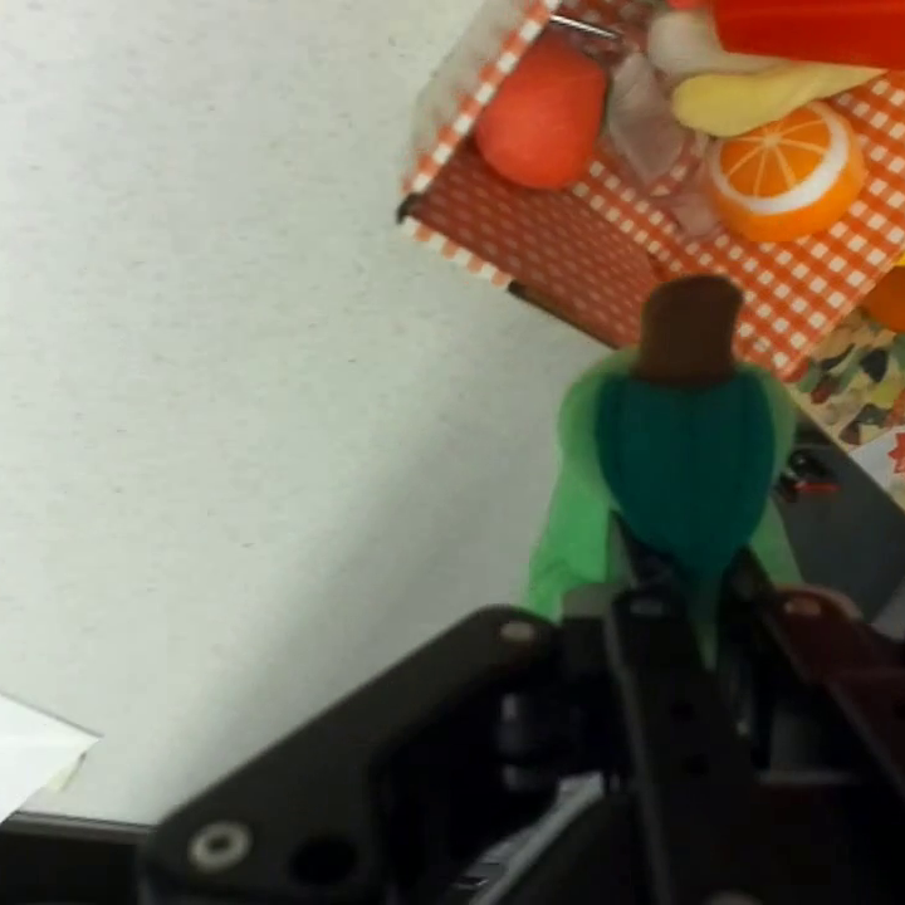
The estimated width of the orange slice at x=788, y=172 is 6 centimeters.
The camera sees the round red fruit at x=541, y=113 at a depth of 33 centimeters.
